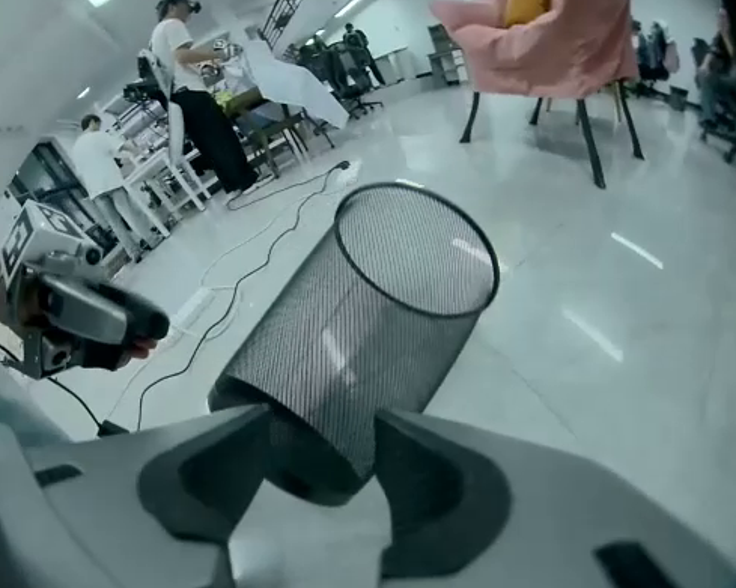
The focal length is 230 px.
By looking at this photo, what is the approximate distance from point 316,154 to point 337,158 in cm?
53.8

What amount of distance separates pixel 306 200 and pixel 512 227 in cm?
80.5

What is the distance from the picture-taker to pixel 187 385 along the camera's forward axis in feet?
1.35

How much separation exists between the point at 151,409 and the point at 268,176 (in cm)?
178.2

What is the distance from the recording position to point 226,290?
0.64 m

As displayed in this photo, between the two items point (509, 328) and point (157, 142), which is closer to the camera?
point (509, 328)

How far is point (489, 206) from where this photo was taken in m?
0.55

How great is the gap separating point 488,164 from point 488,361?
715mm

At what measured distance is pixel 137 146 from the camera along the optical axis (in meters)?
1.77

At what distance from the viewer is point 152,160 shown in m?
1.41

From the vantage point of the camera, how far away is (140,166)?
1.36 m

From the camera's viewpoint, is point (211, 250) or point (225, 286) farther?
point (211, 250)

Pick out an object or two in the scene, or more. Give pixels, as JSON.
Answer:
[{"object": "pink-draped chair", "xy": [545, 15]}]

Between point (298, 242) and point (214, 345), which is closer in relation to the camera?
point (214, 345)

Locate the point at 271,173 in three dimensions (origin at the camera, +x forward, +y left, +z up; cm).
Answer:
(163.2, 75.7, 100.8)

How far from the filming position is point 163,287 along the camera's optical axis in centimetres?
88.1

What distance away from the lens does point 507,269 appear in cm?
40.1

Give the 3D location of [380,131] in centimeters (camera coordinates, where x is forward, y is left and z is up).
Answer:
(161.3, -14.0, 128.5)
